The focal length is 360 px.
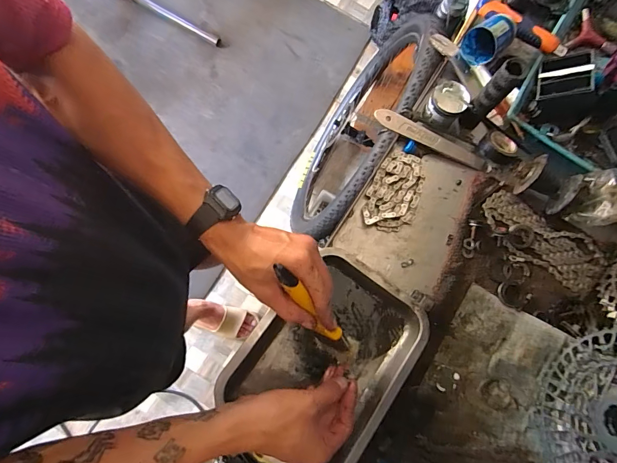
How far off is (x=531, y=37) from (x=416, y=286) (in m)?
0.448

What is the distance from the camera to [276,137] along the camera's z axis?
1556 mm

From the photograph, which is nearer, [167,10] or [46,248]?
[46,248]

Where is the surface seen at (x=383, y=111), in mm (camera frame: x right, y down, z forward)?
(114, -183, 557)

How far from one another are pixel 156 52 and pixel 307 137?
0.767 m

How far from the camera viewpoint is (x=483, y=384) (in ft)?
1.624

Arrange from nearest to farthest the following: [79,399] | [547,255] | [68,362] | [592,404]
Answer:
1. [68,362]
2. [79,399]
3. [592,404]
4. [547,255]

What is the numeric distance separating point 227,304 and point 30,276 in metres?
1.124

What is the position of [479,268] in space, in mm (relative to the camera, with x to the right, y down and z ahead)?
(250, 54, 533)

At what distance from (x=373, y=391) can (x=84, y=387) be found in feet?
1.125

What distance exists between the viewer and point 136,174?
0.358 meters

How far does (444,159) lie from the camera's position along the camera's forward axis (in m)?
0.571

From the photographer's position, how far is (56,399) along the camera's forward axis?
33.6 cm

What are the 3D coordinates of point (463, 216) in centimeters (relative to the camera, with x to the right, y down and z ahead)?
(23.5, -2.3, 55.2)

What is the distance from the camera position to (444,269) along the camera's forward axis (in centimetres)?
52.9

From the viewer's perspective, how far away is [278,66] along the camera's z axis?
5.342 feet

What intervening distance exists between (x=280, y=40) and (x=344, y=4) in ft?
1.241

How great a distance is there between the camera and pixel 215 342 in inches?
54.24

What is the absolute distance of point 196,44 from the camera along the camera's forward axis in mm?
1618

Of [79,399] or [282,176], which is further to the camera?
[282,176]

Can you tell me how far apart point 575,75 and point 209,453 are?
2.206 ft

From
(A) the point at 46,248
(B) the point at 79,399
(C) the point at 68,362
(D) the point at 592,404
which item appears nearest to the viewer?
(A) the point at 46,248

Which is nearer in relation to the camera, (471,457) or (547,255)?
(471,457)
